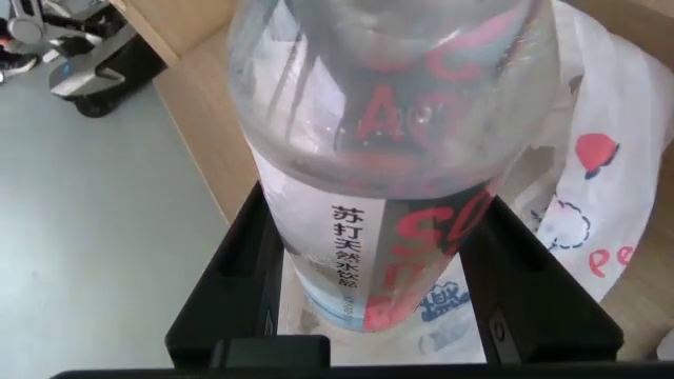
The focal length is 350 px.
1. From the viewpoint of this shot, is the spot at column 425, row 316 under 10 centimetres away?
No.
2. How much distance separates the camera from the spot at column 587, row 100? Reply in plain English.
The spot at column 587, row 100 sits about 20.9 centimetres away.
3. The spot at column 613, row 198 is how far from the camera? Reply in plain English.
20.8 centimetres, roughly.
